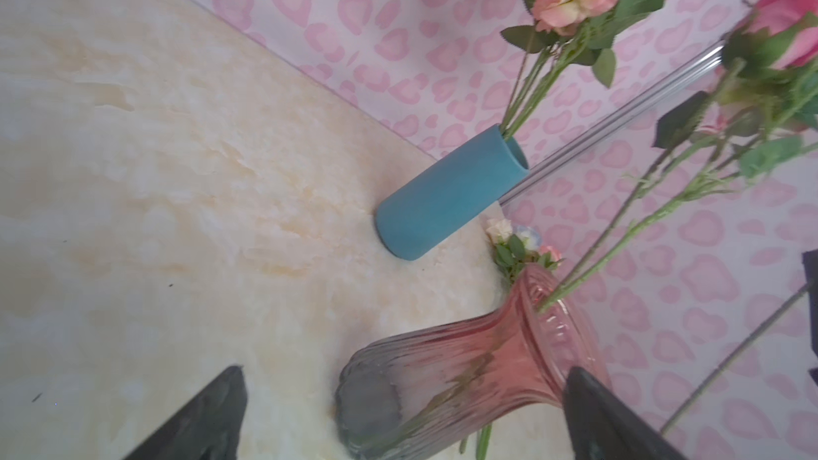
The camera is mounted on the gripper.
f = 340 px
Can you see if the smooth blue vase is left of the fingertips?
Nope.
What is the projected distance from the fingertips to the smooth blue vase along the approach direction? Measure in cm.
Ignoring sideways offset, the smooth blue vase is ahead of the fingertips along the approach axis by 31.6 centimeters.
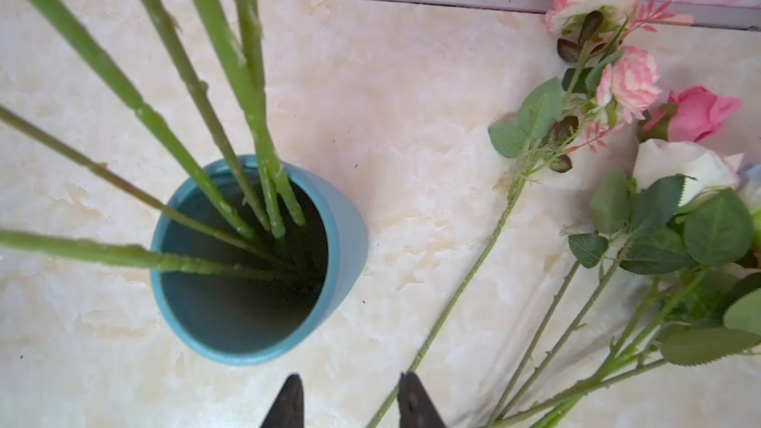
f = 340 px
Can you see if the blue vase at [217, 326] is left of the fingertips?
Yep.
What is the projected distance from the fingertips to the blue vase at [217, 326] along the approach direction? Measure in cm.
Ignoring sideways offset, the blue vase at [217, 326] is ahead of the fingertips along the approach axis by 3.7 centimeters.
